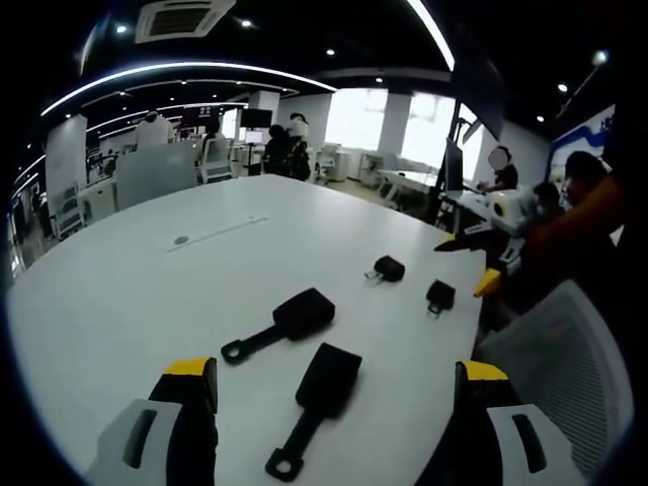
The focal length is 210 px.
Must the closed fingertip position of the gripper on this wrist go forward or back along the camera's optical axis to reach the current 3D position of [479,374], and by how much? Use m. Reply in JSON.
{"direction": "back", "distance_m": 0.041}

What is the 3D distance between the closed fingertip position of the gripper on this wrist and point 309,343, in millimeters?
155

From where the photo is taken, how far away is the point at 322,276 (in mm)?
381

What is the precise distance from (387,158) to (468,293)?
2459 millimetres

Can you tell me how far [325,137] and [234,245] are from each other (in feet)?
18.15

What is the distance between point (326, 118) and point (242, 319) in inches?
231.11

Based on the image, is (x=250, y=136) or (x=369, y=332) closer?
(x=369, y=332)

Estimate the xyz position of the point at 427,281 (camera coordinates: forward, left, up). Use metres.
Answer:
(0.410, -0.189, -0.047)

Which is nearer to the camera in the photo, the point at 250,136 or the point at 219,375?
the point at 219,375

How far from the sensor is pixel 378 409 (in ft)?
0.62

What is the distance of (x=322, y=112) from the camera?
4765 mm

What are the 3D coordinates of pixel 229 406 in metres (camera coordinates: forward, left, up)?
(0.166, 0.111, -0.155)

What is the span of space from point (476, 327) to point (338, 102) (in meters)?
5.78

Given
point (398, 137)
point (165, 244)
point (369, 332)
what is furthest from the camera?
point (398, 137)

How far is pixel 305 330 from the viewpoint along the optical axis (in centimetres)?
26.1

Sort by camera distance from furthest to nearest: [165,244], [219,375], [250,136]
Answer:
[250,136], [165,244], [219,375]

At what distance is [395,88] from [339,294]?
5.21 m

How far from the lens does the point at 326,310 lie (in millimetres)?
274

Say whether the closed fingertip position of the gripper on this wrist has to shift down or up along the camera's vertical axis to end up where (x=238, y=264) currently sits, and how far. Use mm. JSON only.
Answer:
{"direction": "up", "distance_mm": 47}

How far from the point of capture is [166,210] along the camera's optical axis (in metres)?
0.56

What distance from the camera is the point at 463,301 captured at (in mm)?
369

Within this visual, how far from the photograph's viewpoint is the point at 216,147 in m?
2.10

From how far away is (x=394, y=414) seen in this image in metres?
0.18

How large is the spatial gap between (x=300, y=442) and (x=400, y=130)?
5.02 m

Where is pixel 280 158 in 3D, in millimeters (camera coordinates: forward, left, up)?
(2538, 711, 1317)

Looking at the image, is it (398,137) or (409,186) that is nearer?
(409,186)

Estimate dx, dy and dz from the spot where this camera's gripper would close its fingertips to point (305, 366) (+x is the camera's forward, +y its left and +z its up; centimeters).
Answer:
(11.3, 3.9, -6.7)
